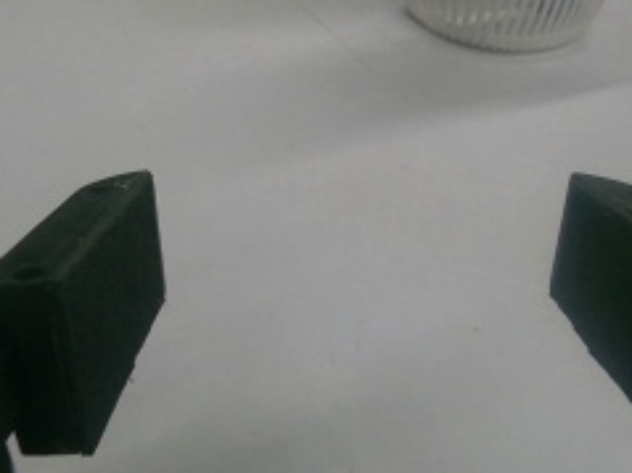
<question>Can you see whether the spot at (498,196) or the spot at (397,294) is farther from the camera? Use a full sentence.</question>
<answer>Seen from the camera, of the spot at (498,196) and the spot at (397,294) the further one is the spot at (498,196).</answer>
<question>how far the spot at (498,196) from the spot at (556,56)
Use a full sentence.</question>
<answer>From the spot at (498,196) to the spot at (556,56) it is 15.1 cm.</answer>
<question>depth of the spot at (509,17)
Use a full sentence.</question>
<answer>Looking through the camera, the spot at (509,17) is about 32.1 cm away.</answer>
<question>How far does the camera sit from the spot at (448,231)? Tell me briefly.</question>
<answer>The spot at (448,231) sits 22.7 cm from the camera.</answer>
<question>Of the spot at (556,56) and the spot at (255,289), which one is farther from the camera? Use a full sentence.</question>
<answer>Out of the spot at (255,289) and the spot at (556,56), the one further from the camera is the spot at (556,56).</answer>
